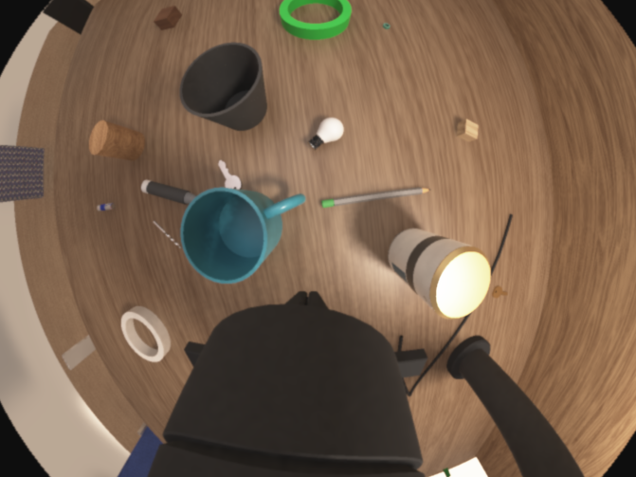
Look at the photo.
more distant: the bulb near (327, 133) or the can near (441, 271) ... bulb
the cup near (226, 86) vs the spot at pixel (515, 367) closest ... cup near (226, 86)
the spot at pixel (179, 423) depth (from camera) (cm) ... 2.8
